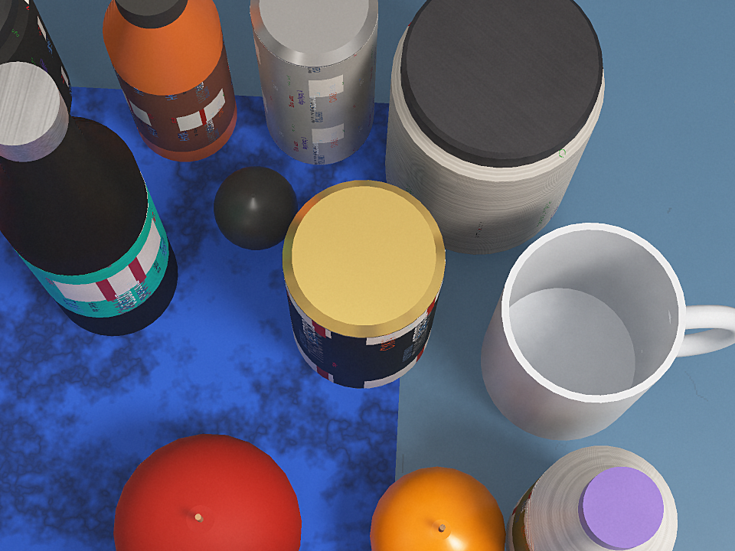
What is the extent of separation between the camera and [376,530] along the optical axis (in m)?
0.675

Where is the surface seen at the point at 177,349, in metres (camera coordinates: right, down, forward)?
(-0.090, 0.035, 0.735)

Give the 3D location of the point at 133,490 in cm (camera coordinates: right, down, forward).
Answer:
(-9.9, 9.1, 65.7)

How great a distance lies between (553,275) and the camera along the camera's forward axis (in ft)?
2.353

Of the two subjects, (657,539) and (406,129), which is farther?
(406,129)

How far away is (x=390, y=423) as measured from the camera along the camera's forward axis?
0.727 meters

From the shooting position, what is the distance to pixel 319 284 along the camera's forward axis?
2.027 feet

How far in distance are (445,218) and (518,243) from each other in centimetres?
5.7

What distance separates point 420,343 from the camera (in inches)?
27.09

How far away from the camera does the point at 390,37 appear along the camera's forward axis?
778mm

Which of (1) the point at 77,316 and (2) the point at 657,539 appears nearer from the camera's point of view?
(2) the point at 657,539

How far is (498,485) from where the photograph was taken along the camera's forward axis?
72.2cm

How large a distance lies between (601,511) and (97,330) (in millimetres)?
271

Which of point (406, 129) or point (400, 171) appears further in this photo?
point (400, 171)

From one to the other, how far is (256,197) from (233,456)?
126 millimetres

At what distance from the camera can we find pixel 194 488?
2.117 ft

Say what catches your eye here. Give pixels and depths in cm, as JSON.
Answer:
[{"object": "can", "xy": [363, 282], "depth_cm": 61.8}, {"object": "ball", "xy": [255, 207], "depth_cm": 71.2}]

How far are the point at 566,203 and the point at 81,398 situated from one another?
0.826 ft
